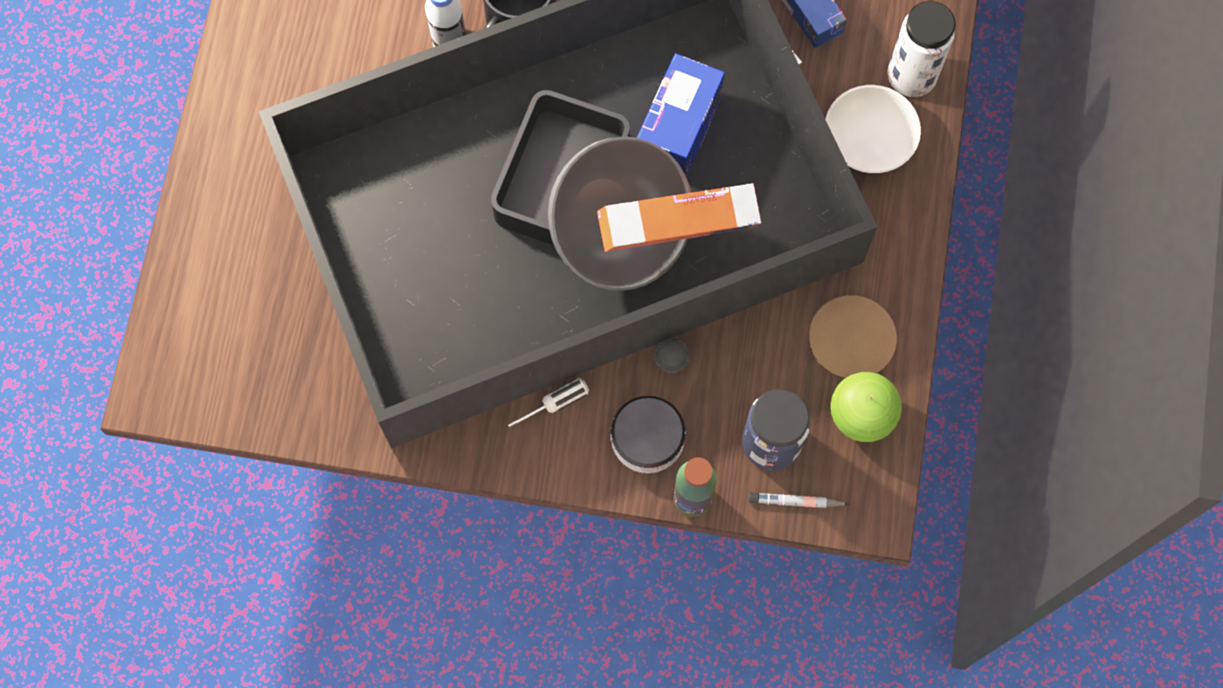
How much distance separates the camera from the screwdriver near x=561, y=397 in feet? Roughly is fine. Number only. 7
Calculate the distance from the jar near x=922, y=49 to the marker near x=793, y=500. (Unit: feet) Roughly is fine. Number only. 2
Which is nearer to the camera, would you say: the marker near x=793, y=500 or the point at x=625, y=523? marker near x=793, y=500
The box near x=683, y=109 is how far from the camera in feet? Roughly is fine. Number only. 7
